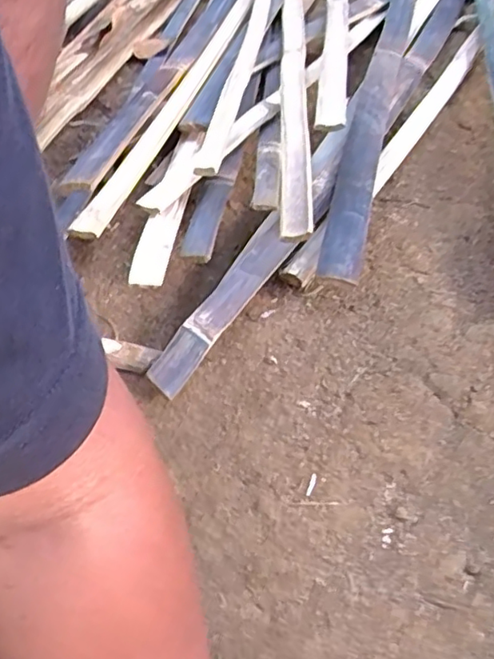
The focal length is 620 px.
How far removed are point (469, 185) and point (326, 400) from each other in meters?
0.332

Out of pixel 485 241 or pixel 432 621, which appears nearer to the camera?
pixel 432 621

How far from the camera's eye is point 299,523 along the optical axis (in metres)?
0.442

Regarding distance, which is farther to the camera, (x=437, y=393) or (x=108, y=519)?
(x=437, y=393)

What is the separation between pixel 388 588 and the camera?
16.37 inches

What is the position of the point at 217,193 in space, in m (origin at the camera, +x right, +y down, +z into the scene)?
(-0.029, -0.128, 0.591)

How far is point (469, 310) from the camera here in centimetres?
56.4

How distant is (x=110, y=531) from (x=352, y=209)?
0.470 meters

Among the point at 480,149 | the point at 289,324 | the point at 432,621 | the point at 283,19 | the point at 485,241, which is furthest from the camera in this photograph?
the point at 283,19

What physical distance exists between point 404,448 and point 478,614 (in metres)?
0.125

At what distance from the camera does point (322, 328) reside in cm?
56.1

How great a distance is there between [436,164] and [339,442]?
15.56 inches

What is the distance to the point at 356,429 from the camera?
19.25 inches

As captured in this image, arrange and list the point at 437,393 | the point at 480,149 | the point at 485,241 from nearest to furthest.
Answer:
1. the point at 437,393
2. the point at 485,241
3. the point at 480,149

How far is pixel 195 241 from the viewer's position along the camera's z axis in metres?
0.535

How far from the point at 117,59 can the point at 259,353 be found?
51.8cm

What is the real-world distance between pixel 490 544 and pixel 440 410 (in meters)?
0.110

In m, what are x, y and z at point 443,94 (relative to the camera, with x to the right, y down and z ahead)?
(0.243, -0.290, 0.791)

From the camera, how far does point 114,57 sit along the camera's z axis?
839 mm

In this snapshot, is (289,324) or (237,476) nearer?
(237,476)

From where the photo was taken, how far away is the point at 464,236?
0.643m

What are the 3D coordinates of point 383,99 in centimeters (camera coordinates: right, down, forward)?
(15.5, -26.2, 72.7)

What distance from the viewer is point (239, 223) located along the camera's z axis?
0.662m
